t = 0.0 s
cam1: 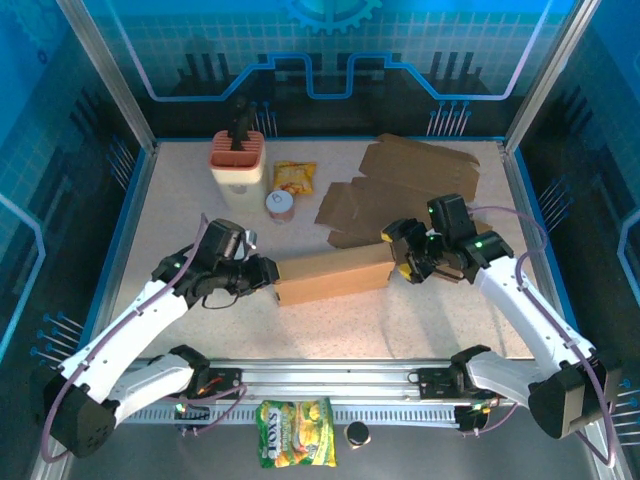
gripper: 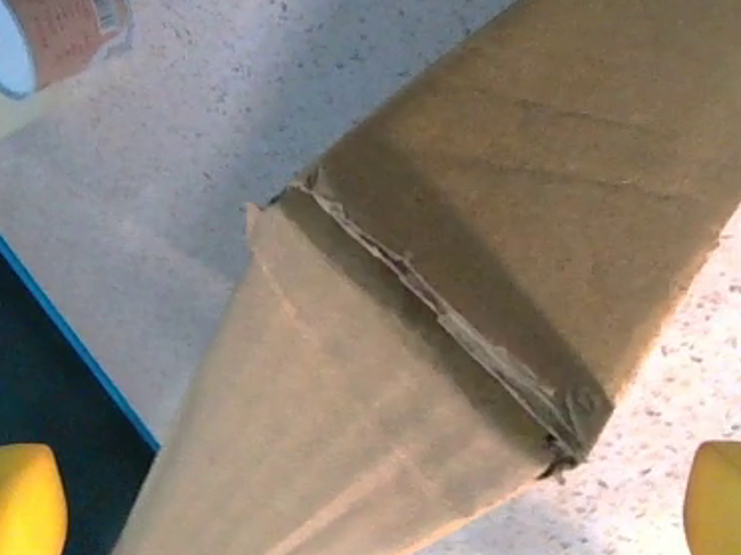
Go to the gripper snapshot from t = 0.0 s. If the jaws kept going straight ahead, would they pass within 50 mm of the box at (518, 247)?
yes
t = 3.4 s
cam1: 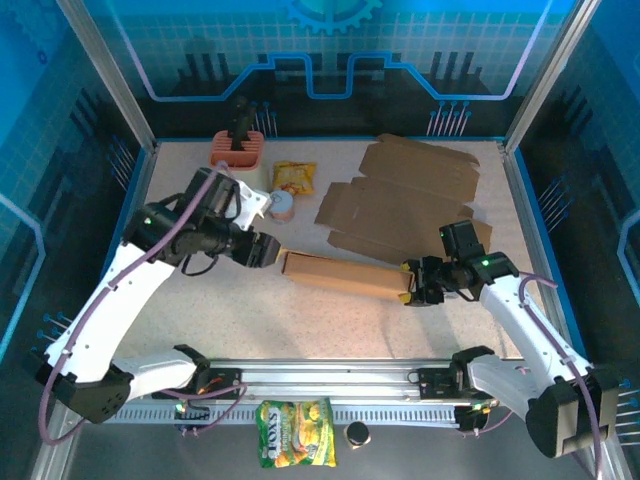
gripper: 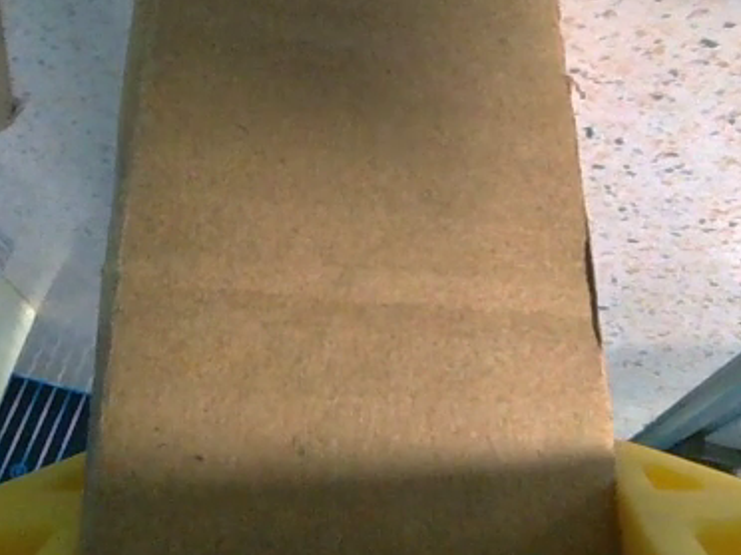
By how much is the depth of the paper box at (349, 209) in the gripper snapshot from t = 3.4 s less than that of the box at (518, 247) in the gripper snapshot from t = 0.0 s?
48 mm
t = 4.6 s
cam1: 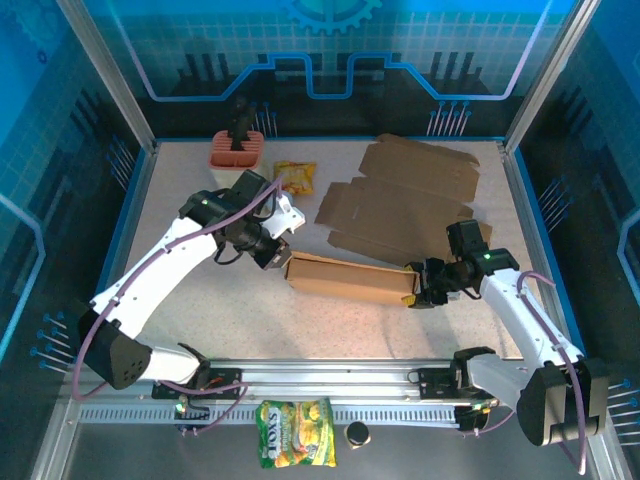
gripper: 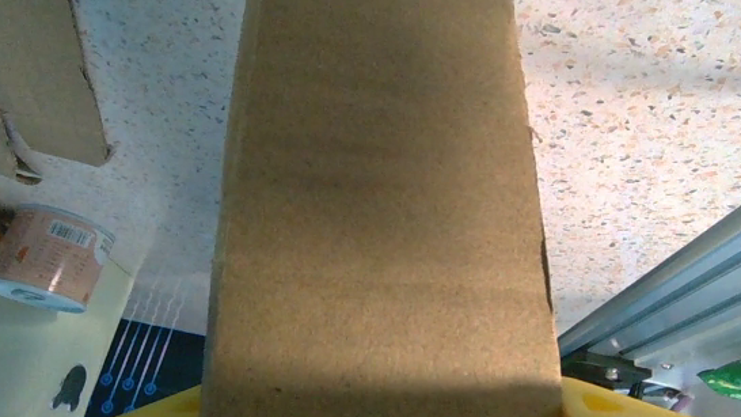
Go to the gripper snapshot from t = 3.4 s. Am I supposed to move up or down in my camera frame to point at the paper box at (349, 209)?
up
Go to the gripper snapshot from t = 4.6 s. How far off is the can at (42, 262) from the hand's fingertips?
388 mm
